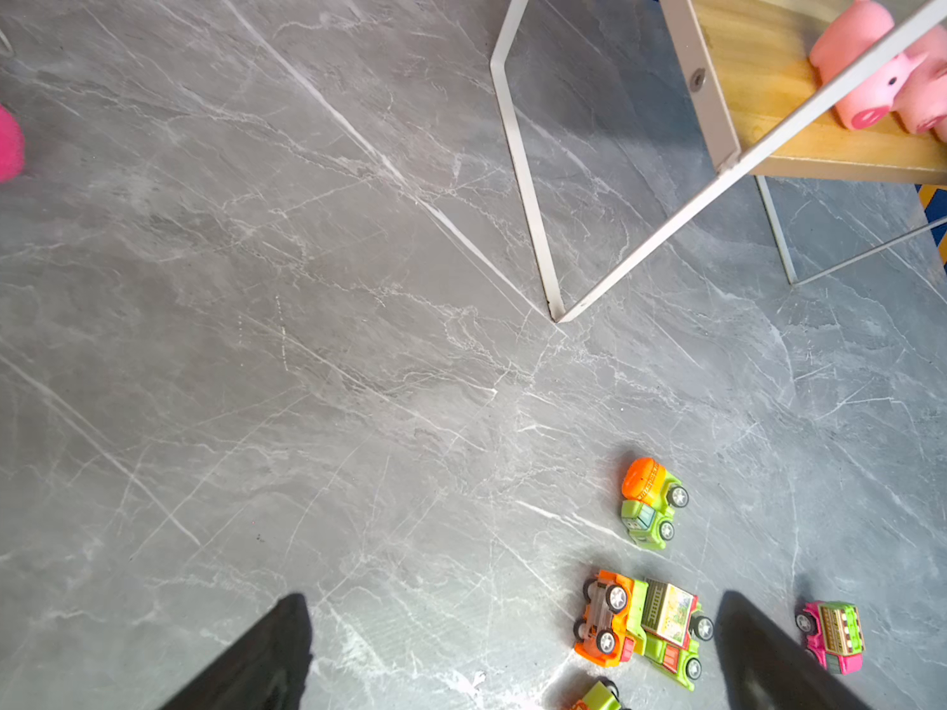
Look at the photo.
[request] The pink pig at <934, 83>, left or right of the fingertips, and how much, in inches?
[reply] Right: 8.5 inches
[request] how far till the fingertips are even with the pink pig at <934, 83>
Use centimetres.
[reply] Approximately 19.7 centimetres
